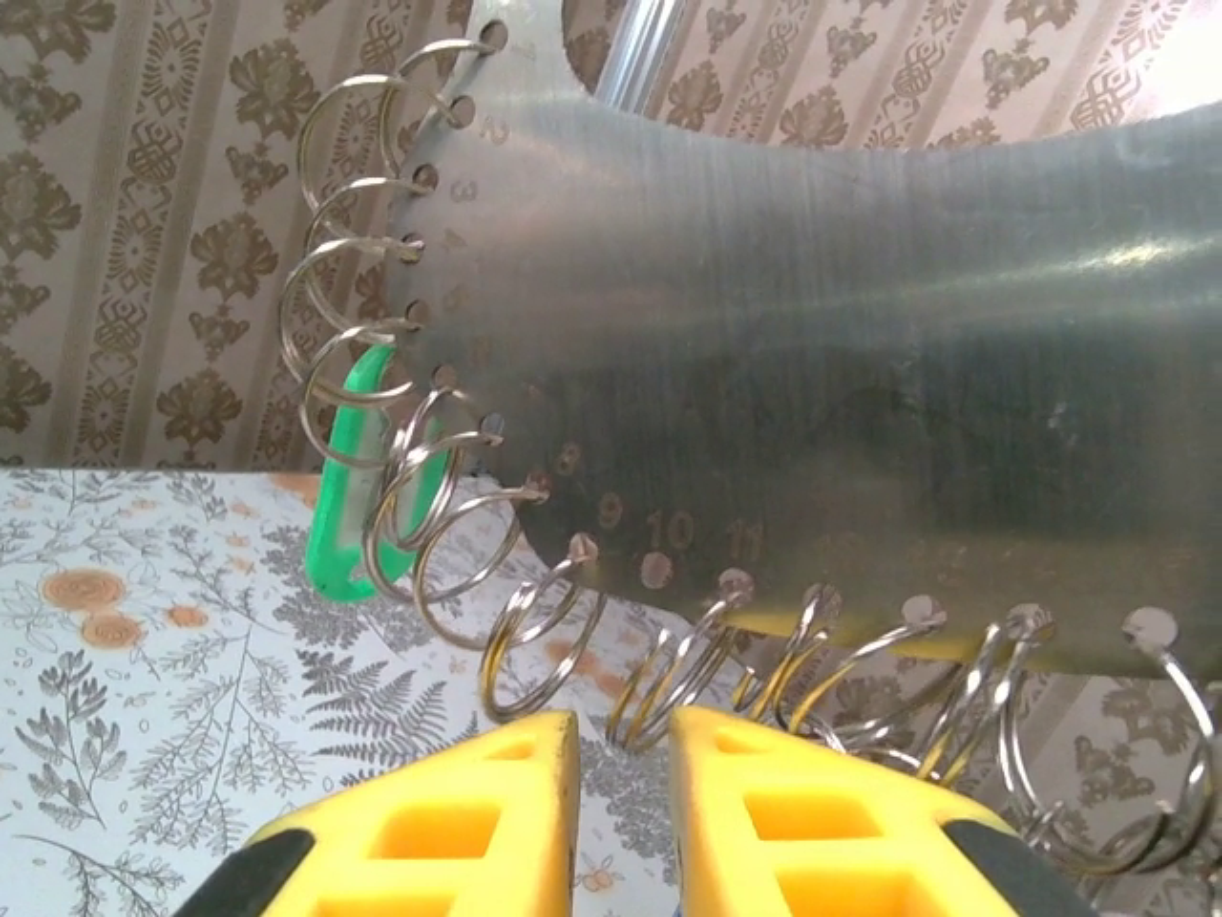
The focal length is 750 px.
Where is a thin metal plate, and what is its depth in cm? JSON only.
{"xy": [888, 377], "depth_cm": 7.6}
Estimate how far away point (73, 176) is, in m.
0.513
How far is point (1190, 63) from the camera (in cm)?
47.2
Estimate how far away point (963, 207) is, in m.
0.073
